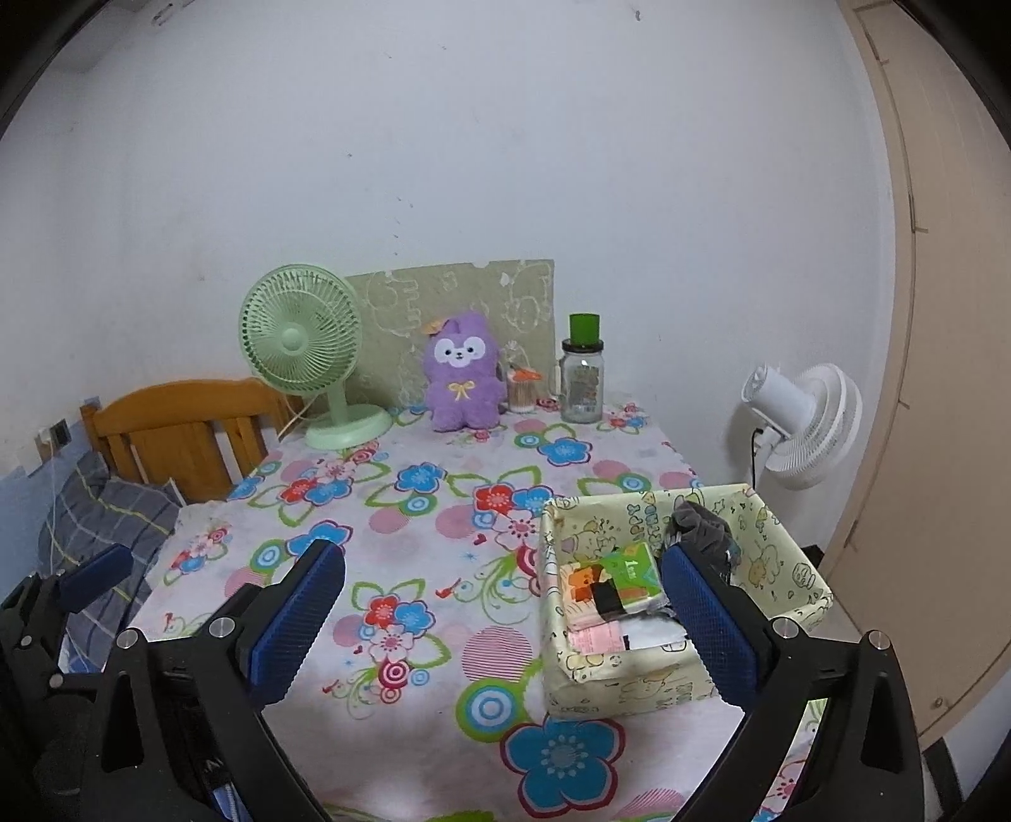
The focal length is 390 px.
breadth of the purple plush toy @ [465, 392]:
12.7 centimeters
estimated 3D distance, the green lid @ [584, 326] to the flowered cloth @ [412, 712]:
57.4 centimeters
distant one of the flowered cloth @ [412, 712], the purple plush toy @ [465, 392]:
the purple plush toy
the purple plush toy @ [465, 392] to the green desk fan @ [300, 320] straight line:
29.5 centimeters
